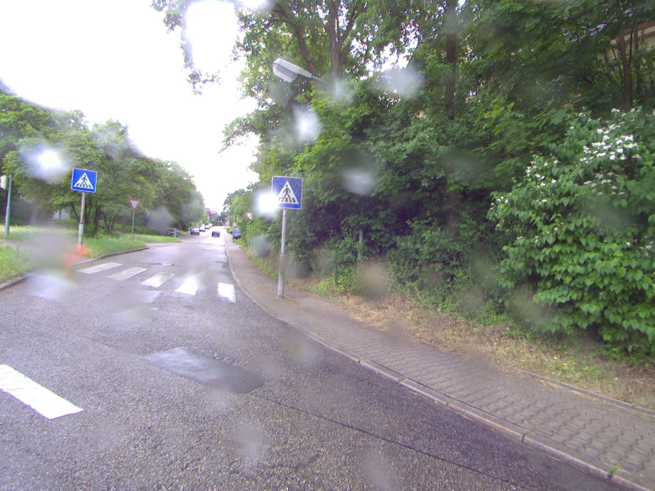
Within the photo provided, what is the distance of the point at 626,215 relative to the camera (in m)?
5.65

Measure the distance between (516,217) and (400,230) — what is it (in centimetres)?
371

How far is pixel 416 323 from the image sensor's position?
8.00m

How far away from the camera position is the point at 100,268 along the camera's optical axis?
1306 centimetres

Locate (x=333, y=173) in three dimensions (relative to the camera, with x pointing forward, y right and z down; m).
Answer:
(9.84, 0.14, -1.67)

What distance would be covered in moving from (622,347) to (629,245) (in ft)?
4.81

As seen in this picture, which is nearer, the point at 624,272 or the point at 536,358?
the point at 624,272

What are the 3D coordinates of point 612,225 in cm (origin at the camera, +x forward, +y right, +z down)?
(546, 386, -26)

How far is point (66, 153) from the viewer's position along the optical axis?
17.5 meters

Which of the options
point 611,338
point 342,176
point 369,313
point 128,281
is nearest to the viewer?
point 611,338

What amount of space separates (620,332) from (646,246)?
1221 millimetres

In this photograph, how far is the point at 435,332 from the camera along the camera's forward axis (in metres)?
7.44

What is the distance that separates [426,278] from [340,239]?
12.9ft

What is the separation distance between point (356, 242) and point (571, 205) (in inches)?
236

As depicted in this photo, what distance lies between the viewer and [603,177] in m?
5.40

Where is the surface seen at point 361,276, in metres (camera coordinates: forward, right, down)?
(10.60, 0.90, 0.78)

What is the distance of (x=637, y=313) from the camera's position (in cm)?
526

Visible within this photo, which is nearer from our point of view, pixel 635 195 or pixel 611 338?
pixel 635 195

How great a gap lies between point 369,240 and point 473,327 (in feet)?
14.9

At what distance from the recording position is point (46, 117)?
124 ft

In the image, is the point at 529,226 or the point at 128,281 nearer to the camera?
the point at 529,226

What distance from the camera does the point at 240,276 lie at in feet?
51.0

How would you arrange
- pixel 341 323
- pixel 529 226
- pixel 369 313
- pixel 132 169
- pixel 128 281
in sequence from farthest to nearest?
pixel 132 169
pixel 128 281
pixel 369 313
pixel 341 323
pixel 529 226
